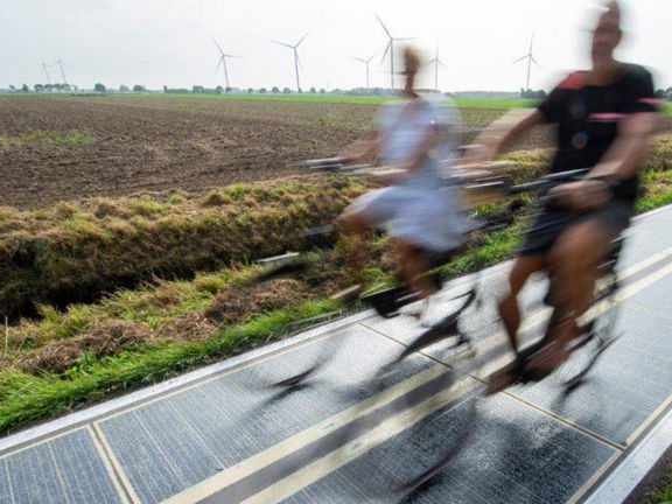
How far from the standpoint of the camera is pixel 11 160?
563 inches

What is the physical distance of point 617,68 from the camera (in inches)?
100

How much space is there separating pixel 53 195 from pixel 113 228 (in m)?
4.15

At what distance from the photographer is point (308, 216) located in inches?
308

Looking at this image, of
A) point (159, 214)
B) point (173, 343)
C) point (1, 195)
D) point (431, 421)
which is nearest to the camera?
point (431, 421)

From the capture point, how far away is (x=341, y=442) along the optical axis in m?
2.73

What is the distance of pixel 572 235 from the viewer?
246 centimetres

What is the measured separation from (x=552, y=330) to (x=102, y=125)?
31.6 m

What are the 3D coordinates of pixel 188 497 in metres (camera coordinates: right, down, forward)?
(-0.75, 1.25, 2.37)

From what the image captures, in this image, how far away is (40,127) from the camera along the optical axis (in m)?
26.6

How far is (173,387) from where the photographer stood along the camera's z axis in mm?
3219

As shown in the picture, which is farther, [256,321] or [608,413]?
[256,321]

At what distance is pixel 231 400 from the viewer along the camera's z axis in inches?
122

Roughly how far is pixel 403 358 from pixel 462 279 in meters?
1.88

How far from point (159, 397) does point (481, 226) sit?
2438 millimetres

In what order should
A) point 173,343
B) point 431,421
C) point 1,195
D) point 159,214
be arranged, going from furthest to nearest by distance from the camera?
point 1,195, point 159,214, point 173,343, point 431,421

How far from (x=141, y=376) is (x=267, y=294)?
1.52 m

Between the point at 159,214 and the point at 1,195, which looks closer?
the point at 159,214

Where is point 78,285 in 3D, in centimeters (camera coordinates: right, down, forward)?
(-330, 43, 599)

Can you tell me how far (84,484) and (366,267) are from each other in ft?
11.7

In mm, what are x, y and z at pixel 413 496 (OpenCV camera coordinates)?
(396, 1245, 2375)

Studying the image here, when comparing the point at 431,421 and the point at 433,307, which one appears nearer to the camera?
the point at 431,421

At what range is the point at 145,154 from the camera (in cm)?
1565
